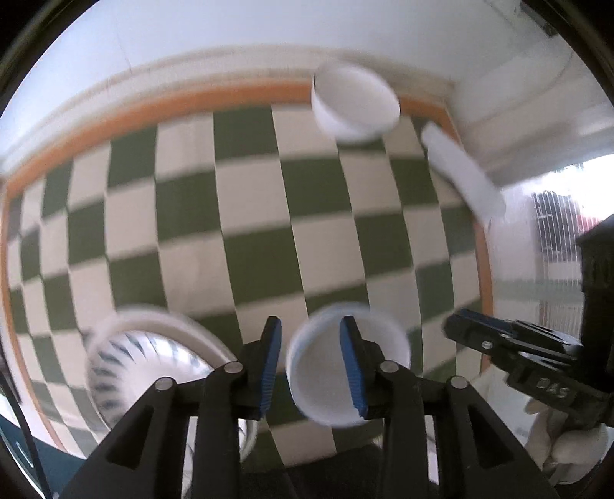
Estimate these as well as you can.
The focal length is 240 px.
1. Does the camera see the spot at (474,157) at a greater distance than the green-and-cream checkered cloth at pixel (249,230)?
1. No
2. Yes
2
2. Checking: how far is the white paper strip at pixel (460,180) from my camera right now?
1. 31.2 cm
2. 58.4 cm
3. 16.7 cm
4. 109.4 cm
1
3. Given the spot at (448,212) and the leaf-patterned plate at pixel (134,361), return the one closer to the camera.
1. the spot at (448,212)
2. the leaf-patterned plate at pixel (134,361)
2
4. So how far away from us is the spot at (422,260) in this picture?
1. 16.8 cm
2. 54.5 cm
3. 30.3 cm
3
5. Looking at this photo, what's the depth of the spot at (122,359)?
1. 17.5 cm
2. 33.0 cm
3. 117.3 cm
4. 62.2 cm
1
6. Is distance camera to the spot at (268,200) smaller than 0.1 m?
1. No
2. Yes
1
